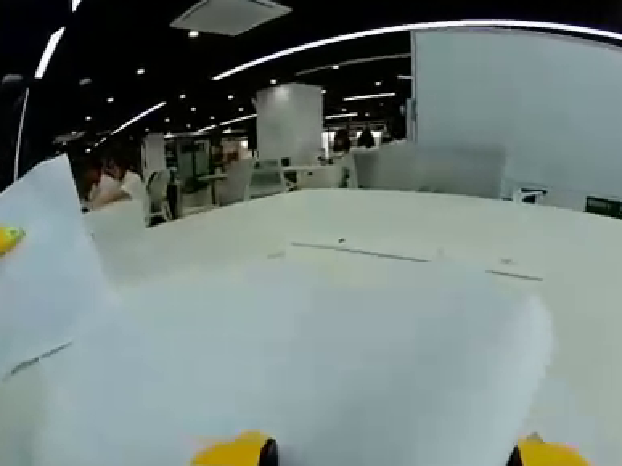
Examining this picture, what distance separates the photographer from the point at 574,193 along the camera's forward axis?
0.904 meters

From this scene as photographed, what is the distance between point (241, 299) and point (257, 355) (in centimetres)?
9.1

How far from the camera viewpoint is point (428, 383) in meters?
0.141

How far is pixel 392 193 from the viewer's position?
3.015 ft

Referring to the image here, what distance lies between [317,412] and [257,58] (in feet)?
17.182

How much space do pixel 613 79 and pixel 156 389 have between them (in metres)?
1.400

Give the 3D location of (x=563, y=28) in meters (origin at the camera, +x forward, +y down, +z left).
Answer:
(2.516, -2.525, -2.541)

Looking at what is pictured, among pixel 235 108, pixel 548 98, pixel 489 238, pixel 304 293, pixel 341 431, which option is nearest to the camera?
pixel 341 431

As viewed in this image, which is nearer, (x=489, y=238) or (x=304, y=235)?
(x=489, y=238)

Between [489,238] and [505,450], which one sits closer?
[505,450]

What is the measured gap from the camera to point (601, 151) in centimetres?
82.5

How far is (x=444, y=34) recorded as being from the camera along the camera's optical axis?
101.2 centimetres

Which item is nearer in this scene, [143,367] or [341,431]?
[341,431]

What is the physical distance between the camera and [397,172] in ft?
3.549

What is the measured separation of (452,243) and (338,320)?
0.235 m

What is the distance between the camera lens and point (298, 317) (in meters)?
0.233

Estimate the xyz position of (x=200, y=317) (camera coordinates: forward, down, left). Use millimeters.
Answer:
(245, 60, 87)

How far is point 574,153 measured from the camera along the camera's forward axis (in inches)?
34.68

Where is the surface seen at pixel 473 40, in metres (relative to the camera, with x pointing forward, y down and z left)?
(0.970, -0.715, -0.514)

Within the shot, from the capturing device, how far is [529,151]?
96.3cm

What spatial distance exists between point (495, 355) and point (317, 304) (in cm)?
13.5

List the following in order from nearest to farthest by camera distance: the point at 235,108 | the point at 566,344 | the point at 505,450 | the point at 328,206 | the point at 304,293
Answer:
the point at 505,450
the point at 566,344
the point at 304,293
the point at 328,206
the point at 235,108

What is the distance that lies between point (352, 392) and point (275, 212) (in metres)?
0.584
